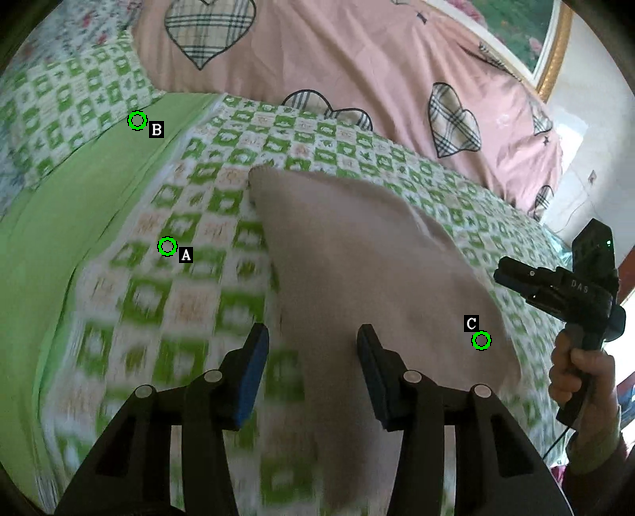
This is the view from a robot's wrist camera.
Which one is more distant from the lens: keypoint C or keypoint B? keypoint B
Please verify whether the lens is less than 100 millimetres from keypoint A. nope
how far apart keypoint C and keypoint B 593 millimetres
